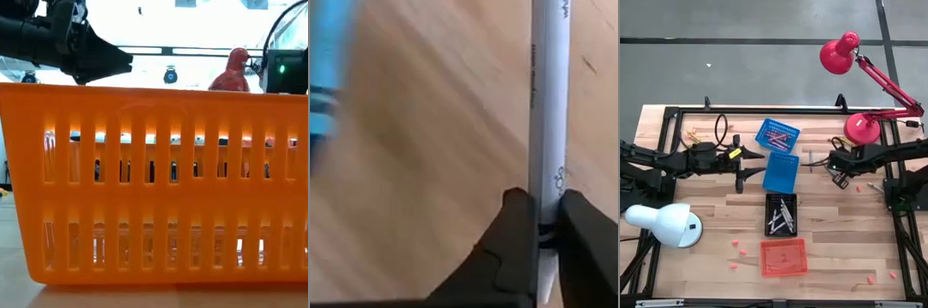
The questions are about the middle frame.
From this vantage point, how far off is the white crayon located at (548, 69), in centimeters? Looks like 9.1 centimeters.
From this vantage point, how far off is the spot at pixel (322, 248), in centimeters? Looks like 12.5 centimeters.
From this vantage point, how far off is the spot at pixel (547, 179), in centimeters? Looks like 9.6 centimeters.
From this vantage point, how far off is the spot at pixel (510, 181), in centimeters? Looks like 13.1 centimeters.
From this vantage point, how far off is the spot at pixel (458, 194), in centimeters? Looks like 12.9 centimeters.
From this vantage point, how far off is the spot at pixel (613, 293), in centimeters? Looks like 6.0 centimeters.
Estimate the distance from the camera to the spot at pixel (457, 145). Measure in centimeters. Depth: 12.7 centimeters.
